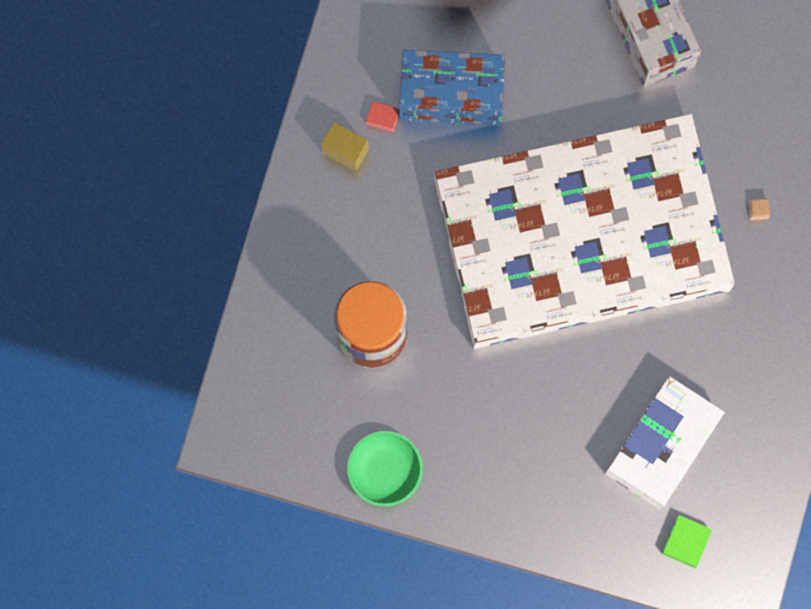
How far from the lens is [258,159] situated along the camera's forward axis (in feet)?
12.02

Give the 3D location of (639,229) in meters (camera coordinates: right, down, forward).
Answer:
(0.276, -0.088, 2.947)

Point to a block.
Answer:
[687, 541]

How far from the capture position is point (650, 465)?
2895 mm

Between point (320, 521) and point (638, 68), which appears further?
point (320, 521)

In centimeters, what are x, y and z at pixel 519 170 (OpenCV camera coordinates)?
(13.5, -15.9, 296.0)

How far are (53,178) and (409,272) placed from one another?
859mm

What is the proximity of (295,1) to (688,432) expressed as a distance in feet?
3.66

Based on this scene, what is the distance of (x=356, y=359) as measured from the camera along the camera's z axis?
2918 mm

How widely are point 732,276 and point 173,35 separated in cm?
111.2

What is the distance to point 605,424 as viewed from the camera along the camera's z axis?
2.96 m

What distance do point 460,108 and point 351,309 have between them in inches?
11.48

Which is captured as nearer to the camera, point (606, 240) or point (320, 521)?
point (606, 240)

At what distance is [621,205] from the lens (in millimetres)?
2952

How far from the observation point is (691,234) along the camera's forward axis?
2946 millimetres

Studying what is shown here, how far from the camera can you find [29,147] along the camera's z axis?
366.9 cm

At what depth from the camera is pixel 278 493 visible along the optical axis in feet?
9.68
